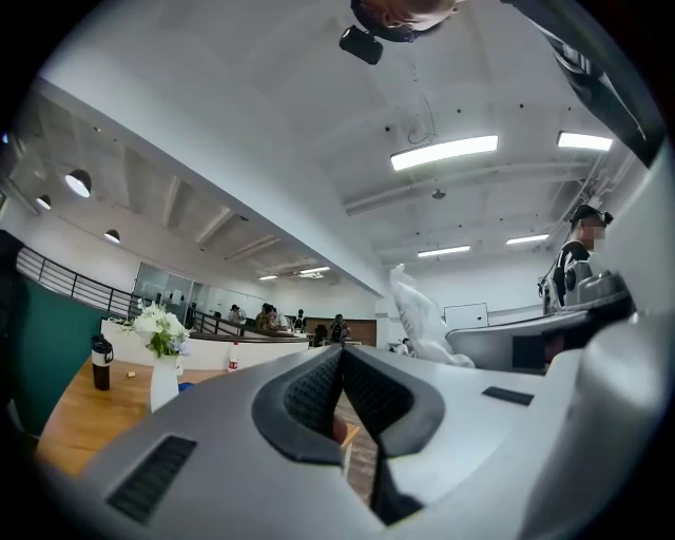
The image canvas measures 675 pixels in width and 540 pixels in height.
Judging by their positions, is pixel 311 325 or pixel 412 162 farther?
pixel 311 325

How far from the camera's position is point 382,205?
109.19 inches

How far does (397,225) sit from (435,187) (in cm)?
125.6

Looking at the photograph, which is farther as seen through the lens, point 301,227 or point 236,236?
point 236,236

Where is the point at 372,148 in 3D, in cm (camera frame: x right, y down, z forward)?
(52.4, -182.4, 202.4)

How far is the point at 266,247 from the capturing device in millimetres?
4824

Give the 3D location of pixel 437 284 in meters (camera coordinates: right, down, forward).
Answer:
(2.930, 0.441, 4.250)

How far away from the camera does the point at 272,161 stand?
1.584m

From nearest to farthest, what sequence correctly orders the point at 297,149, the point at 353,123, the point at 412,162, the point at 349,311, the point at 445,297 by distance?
the point at 412,162, the point at 353,123, the point at 297,149, the point at 445,297, the point at 349,311

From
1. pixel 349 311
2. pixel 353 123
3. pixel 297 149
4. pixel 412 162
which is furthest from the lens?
pixel 349 311

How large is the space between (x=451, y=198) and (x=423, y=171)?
2.927 feet

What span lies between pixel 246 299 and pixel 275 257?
2.173 m

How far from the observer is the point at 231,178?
1156 mm

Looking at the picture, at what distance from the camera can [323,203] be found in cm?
242.3

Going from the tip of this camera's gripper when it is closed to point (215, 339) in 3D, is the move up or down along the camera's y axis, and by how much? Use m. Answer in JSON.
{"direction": "down", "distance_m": 0.436}

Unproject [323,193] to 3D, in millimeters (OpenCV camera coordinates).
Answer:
(-240, -1243, 2452)

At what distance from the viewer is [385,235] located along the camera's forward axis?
12.723ft

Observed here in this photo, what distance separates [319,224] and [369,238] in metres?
2.090

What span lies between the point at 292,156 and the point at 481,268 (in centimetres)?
535.5

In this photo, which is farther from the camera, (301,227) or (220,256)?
(220,256)

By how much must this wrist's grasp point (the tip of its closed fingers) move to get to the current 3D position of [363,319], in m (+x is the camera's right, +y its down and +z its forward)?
(0.835, 1.601, 5.004)

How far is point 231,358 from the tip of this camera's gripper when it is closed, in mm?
1227

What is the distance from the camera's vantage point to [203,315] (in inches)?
149.92

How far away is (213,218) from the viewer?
377.4 cm

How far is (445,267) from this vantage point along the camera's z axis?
13.990 ft

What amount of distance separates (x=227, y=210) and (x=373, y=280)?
4.184m

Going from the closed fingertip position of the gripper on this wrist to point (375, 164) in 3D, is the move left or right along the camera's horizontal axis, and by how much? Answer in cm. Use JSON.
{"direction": "right", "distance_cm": 60.6}
